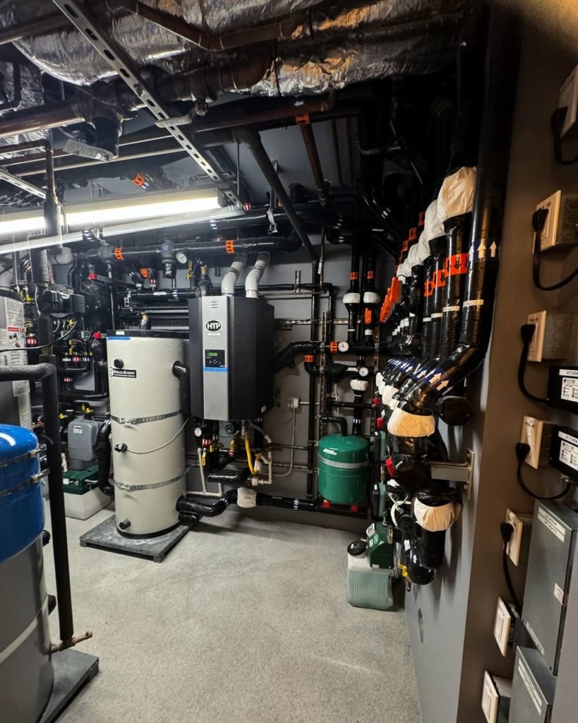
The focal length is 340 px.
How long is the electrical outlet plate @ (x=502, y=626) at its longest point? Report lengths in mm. 129
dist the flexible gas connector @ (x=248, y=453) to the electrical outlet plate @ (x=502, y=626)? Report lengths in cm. 144.1
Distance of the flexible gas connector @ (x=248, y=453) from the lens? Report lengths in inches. 78.4
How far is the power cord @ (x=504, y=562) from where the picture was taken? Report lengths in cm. 74.9
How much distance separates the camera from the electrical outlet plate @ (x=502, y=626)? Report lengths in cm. 73.2
